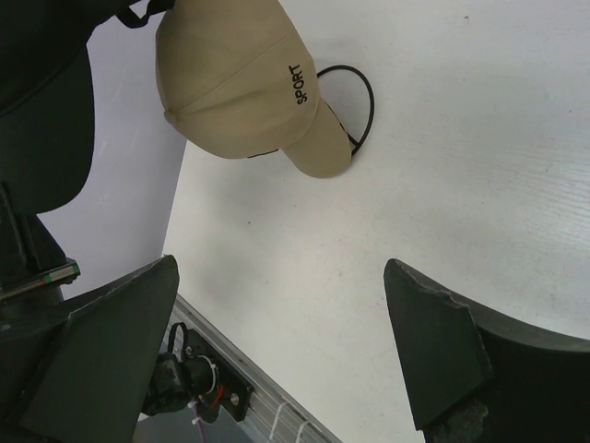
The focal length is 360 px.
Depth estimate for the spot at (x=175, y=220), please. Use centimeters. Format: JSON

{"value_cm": 77.5}

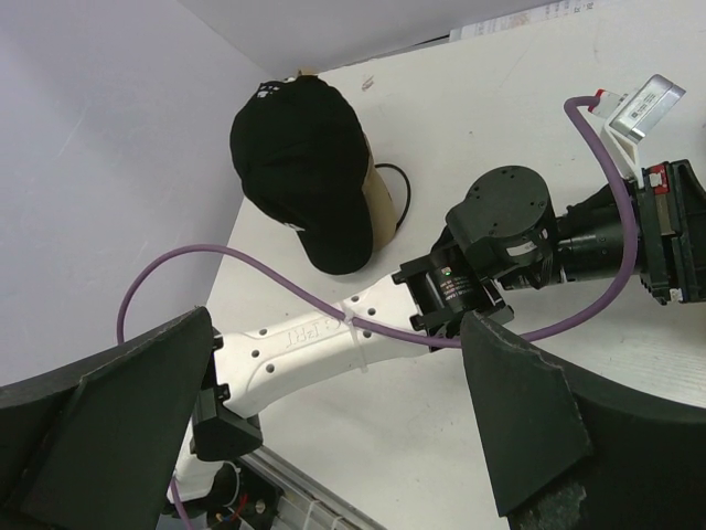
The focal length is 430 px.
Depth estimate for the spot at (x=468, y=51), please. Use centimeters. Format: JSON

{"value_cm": 66.3}

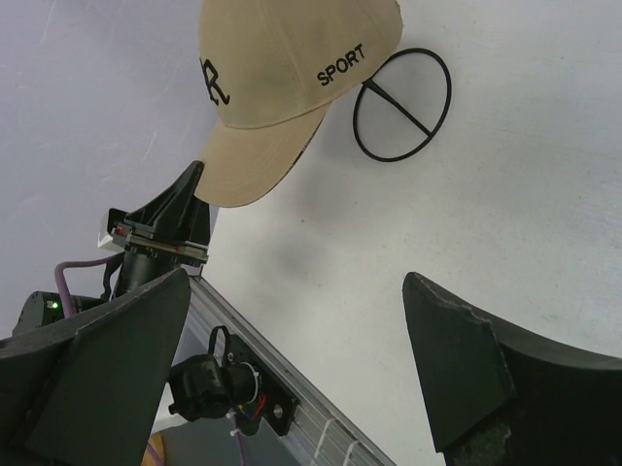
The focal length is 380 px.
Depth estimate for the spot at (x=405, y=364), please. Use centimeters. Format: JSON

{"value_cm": 44.6}

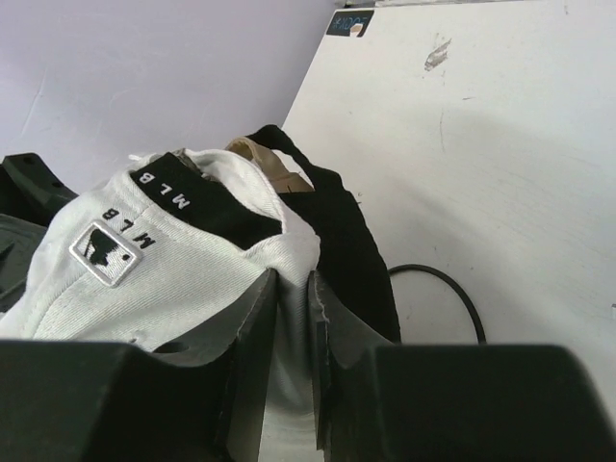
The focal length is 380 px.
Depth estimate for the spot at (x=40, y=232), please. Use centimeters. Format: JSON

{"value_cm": 20.5}

